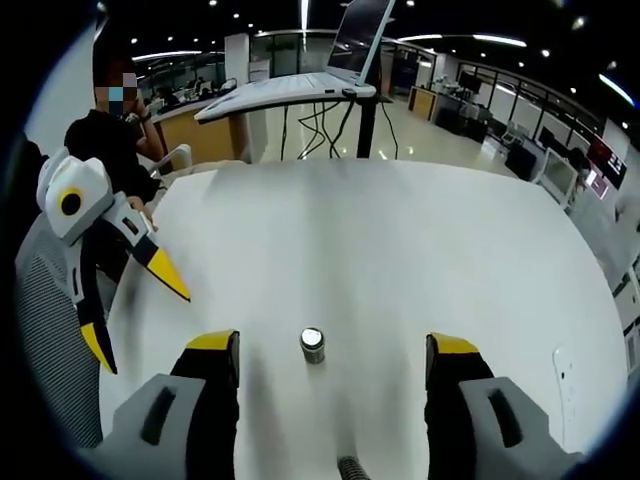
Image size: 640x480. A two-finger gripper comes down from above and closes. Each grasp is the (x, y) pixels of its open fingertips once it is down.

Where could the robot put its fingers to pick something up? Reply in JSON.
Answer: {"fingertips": [[288, 351], [338, 348]]}

